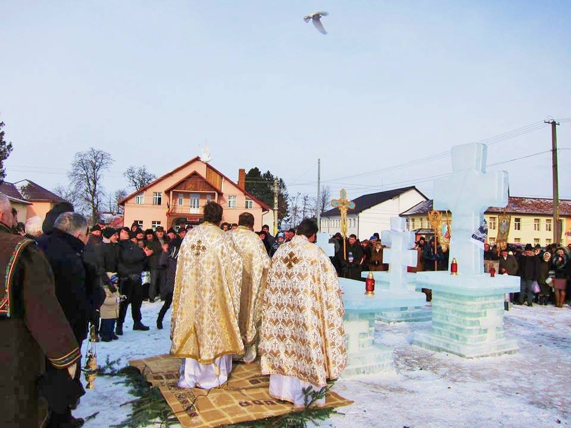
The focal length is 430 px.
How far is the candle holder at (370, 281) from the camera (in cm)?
568.0
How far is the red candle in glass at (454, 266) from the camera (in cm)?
693.8
